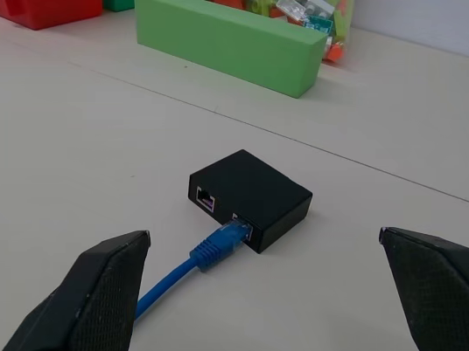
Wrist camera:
The small black box: how wide?
A) 1.6 inches
B) 4.7 inches
C) 2.3 inches
D) 3.3 inches
C
